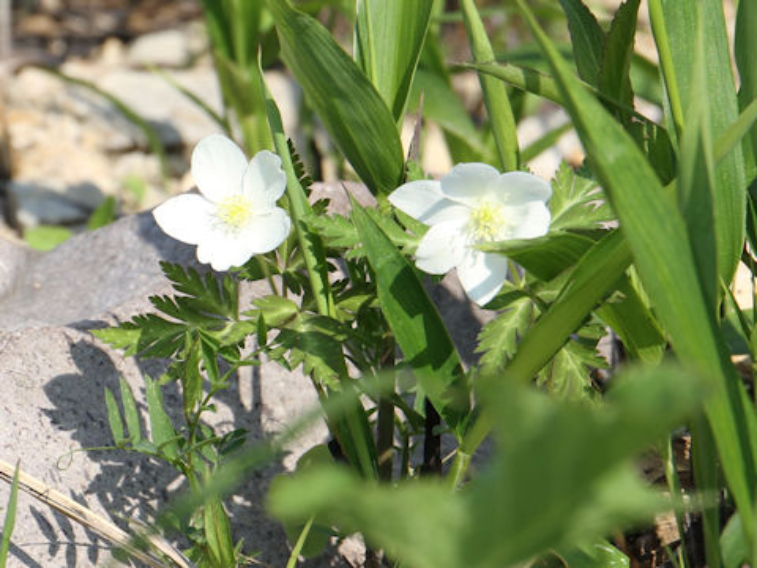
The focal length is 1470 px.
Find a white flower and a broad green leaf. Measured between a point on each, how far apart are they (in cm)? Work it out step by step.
White flower: at (473, 221), depth ~ 47.0 cm
Broad green leaf: at (415, 324), depth ~ 47.0 cm
Gap in the image plane ~ 3.8 cm
Depth gap = 47.0 - 47.0 = 0.0 cm
Total distance = sqrt(gap in the image plane**2 + depth gap**2) = sqrt(3.8**2 + 0.0**2) = 3.8 cm
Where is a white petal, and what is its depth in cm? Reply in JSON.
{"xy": [426, 202], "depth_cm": 47.2}
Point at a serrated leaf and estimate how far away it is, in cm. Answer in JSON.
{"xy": [505, 333], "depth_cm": 45.4}
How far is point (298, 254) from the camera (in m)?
0.50
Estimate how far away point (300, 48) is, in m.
0.50
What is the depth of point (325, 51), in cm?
49.5
